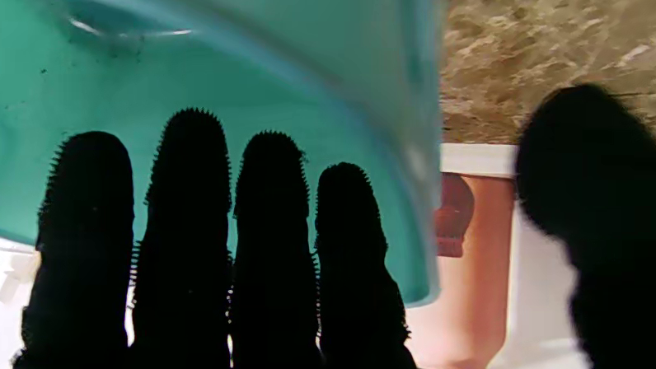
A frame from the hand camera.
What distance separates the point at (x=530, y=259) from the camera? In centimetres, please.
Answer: approximately 35.4 cm
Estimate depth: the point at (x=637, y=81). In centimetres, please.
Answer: approximately 25.7 cm
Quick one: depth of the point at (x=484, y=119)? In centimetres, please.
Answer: approximately 31.4 cm
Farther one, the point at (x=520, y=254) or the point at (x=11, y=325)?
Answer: the point at (x=11, y=325)
